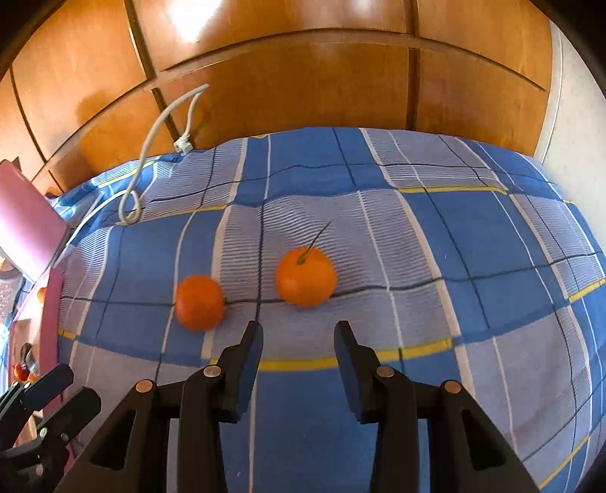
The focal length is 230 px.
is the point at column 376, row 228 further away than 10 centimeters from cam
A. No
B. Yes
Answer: B.
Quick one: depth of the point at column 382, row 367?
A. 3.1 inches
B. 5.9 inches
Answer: A.
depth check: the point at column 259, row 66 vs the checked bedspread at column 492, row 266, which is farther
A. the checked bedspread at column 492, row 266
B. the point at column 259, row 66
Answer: B.
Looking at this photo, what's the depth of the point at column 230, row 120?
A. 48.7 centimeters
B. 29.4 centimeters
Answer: B.
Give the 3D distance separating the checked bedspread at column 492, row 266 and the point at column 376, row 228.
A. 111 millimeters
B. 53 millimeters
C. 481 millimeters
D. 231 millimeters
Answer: A.
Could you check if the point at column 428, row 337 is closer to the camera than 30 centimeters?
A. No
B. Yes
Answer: B.
